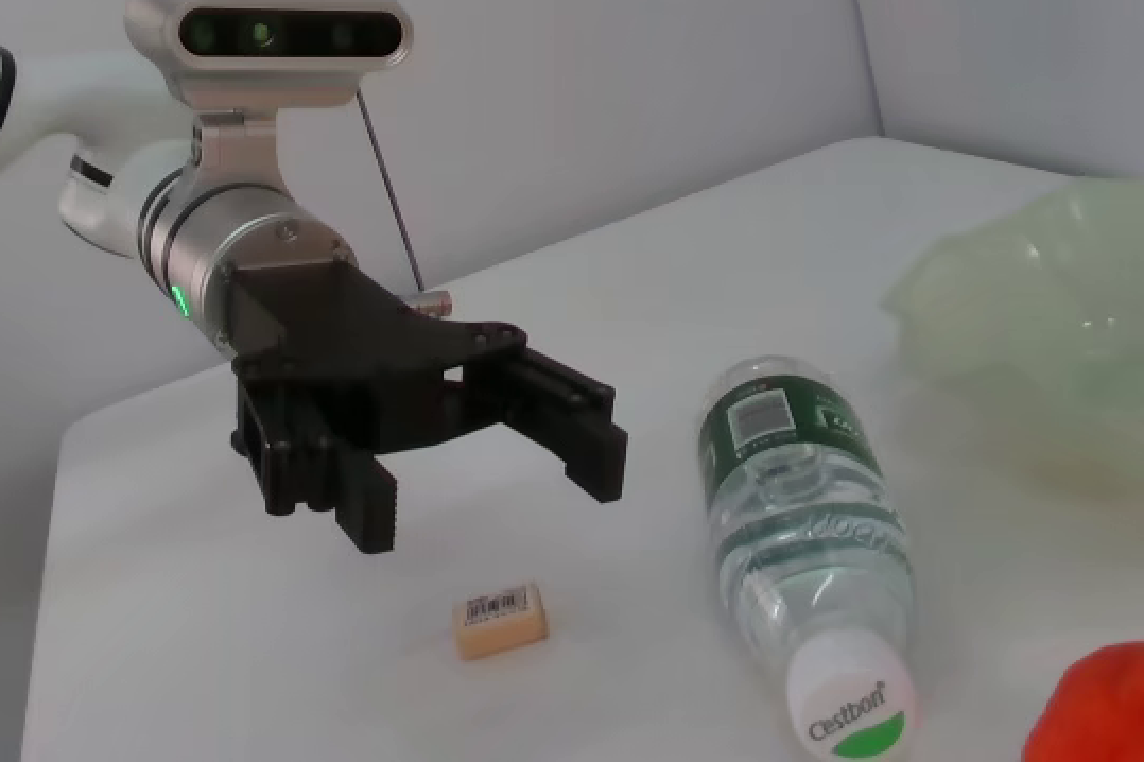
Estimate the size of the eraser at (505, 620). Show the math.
Physical size ≈ 3.3 cm
Edge pixels: (455, 634), (545, 609)
Size in pixels = √((545 - 455)² + (634 - 609)²) = 93 px
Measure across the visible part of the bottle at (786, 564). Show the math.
Physical size ≈ 5.8 cm
Edge pixels: (713, 574), (907, 548)
Size in pixels = √((907 - 713)² + (574 - 548)²) = 196 px
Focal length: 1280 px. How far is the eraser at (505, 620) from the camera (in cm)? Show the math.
Depth = focal length × physical size / size in pixels = 1280 × 3.3 / 93 = 45.4 cm
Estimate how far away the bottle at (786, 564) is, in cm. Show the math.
Depth = focal length × physical size / size in pixels = 1280 × 5.8 / 196 = 37.9 cm
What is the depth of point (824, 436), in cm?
41.6
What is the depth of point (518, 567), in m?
0.506
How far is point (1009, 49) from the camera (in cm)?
76.7
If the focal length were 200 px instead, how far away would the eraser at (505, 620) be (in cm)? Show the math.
Depth = focal length × physical size / size in pixels = 200 × 3.3 / 93 = 7.1 cm
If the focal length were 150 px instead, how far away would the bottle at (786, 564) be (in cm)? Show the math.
Depth = focal length × physical size / size in pixels = 150 × 5.8 / 196 = 4.4 cm
